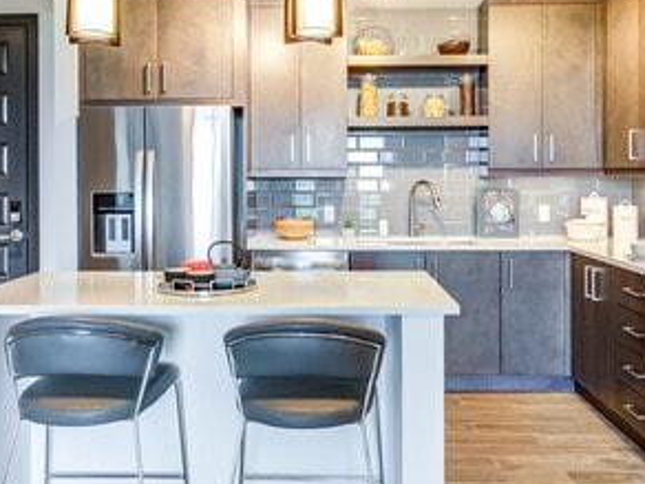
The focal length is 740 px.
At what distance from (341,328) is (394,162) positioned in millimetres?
2973

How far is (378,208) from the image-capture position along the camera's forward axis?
16.5 feet

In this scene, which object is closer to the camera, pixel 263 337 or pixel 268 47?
pixel 263 337

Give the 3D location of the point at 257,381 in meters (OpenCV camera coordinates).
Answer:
(-0.20, 0.43, 2.34)

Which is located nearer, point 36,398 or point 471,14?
point 36,398

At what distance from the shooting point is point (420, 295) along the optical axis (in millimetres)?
2534

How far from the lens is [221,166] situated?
4252mm

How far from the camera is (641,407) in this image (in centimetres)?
353

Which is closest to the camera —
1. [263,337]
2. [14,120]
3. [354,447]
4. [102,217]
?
[263,337]

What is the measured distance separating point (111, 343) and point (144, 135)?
7.42 feet

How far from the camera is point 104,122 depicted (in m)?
4.28

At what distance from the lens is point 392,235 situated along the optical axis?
501 centimetres

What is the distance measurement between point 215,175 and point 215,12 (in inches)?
40.0

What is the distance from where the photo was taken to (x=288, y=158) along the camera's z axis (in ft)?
15.1

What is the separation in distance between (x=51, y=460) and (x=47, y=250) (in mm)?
2520

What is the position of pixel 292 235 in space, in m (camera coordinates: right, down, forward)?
(-0.19, -0.05, 4.67)

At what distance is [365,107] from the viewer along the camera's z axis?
4770 millimetres

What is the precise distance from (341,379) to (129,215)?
233 centimetres

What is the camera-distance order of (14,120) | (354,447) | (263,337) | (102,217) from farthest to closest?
(14,120) → (102,217) → (354,447) → (263,337)

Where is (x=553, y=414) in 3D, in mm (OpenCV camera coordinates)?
(1264, 934, 4160)

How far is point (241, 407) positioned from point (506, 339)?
2.60 m

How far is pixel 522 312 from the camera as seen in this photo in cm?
448
